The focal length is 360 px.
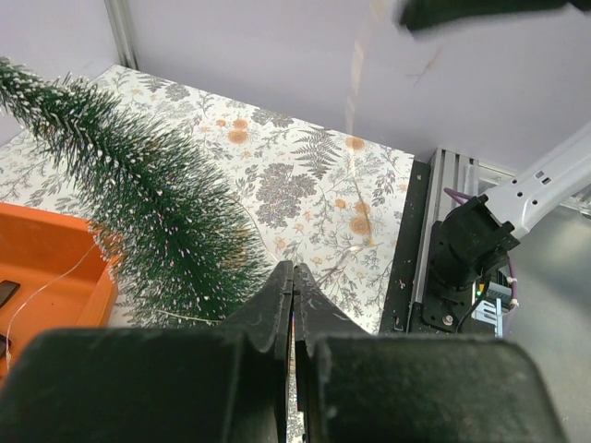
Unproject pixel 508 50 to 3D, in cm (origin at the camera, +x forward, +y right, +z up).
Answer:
(59.1, 35.2, 29.0)

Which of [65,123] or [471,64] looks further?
[471,64]

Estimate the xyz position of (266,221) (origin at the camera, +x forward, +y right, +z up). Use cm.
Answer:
(59.3, -5.0, 0.6)

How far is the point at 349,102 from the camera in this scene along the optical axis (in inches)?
29.67

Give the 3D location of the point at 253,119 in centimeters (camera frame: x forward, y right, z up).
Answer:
(75.3, -9.1, 22.1)

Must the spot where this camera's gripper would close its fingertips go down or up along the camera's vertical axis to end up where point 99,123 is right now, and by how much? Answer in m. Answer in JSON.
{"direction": "up", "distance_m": 0.068}

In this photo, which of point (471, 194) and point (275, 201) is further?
point (471, 194)

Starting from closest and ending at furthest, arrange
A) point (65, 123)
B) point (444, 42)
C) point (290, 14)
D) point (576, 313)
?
point (65, 123)
point (576, 313)
point (444, 42)
point (290, 14)

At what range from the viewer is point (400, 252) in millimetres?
595

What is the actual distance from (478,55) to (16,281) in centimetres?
79.0

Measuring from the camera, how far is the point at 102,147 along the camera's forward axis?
171 mm

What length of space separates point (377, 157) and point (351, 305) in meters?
0.664

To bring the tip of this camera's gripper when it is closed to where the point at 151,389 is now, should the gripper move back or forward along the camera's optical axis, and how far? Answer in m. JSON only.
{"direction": "back", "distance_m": 0.115}

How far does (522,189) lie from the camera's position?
1.410ft

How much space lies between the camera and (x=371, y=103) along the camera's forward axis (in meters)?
0.740

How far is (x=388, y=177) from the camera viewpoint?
692 millimetres

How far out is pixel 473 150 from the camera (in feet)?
2.439

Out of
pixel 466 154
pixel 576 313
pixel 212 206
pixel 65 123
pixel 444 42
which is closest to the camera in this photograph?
pixel 65 123

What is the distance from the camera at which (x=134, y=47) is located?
82.3 centimetres

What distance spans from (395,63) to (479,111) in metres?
0.185

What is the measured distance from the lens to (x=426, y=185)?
0.708 meters

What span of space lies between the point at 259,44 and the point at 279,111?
5.84 inches

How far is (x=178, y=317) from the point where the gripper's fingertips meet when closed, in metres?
0.104

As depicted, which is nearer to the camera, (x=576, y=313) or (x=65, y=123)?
(x=65, y=123)

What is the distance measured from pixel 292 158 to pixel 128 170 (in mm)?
532

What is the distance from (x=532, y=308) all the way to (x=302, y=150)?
474mm

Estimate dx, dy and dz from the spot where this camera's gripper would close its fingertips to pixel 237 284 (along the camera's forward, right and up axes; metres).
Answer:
(0.075, -0.035, -0.018)
